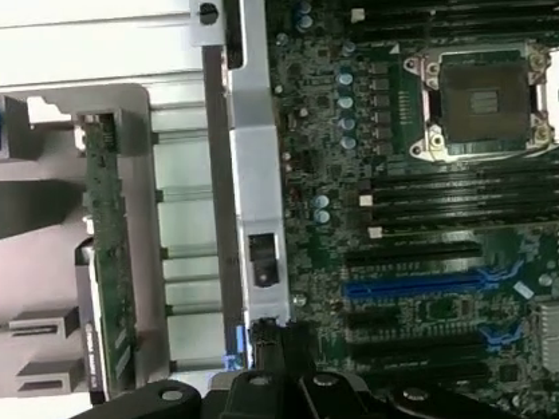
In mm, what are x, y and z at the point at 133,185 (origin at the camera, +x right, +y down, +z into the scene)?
(-99, -16, 352)

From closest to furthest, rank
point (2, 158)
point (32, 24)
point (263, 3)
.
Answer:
point (263, 3)
point (2, 158)
point (32, 24)

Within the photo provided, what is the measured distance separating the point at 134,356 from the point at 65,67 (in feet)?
0.65

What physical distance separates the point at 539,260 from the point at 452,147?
3.80 inches

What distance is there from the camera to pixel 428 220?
0.35 metres

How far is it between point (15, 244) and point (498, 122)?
13.03 inches

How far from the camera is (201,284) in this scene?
0.36 metres

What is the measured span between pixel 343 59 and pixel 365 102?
0.03 meters

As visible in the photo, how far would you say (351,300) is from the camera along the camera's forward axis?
35.4 cm

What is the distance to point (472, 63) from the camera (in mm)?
347

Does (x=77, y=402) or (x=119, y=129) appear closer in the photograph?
(x=119, y=129)

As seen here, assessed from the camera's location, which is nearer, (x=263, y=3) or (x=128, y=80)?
(x=263, y=3)

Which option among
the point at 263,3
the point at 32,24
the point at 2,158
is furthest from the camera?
the point at 32,24

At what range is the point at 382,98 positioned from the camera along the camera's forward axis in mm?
340

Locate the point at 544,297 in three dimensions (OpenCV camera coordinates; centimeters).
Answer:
(17.8, 5.9, 36.4)

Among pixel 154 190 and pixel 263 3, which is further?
pixel 154 190

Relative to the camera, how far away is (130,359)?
1.067ft

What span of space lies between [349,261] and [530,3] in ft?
0.68

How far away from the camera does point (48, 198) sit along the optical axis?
0.32 metres

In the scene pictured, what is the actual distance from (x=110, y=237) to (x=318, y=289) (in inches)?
5.47

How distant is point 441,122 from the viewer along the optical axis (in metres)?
0.35

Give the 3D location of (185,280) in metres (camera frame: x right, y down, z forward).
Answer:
(-0.065, 0.049, 0.363)

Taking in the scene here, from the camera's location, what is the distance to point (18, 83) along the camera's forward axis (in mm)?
345
